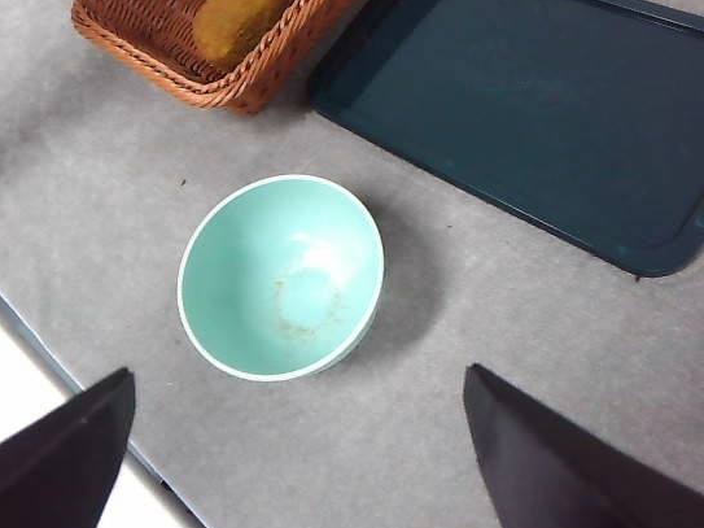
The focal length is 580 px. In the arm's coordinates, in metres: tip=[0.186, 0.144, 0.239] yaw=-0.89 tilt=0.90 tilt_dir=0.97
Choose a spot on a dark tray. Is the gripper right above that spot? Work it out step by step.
Dark tray: pixel (541, 90)
Where the gripper would land: (440, 484)
Error right in the image ≈ 0.088 m
Error up in the image ≈ 0.227 m
Image right, in the arm's axes = (cos(yaw), sin(yaw)) = (cos(-0.89), sin(-0.89)) = (0.629, -0.777)
Image up, in the arm's axes = (-sin(yaw), cos(yaw)) = (0.777, 0.629)
Move = error right · image right + error up · image up = 0.088 · (0.629, -0.777) + 0.227 · (0.777, 0.629) = (0.232, 0.074) m
Goal = tip + move = (0.186, 0.144) + (0.232, 0.074) = (0.418, 0.218) m
Length of the move = √(0.232² + 0.074²) = 0.244 m
Lined up (within 0.02 m)? 0.244 ≥ 0.02, so no
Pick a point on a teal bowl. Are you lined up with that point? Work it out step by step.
Teal bowl: pixel (281, 269)
Where the gripper would land: (440, 484)
Error right in the image ≈ -0.084 m
Error up in the image ≈ 0.127 m
Image right, in the arm's axes = (cos(yaw), sin(yaw)) = (cos(-0.89), sin(-0.89)) = (0.629, -0.777)
Image up, in the arm's axes = (-sin(yaw), cos(yaw)) = (0.777, 0.629)
Move = error right · image right + error up · image up = -0.084 · (0.629, -0.777) + 0.127 · (0.777, 0.629) = (0.046, 0.145) m
Goal = tip + move = (0.186, 0.144) + (0.046, 0.145) = (0.232, 0.289) m
Length of the move = √(0.046² + 0.145²) = 0.152 m
Lined up (within 0.02 m)? 0.152 ≥ 0.02, so no
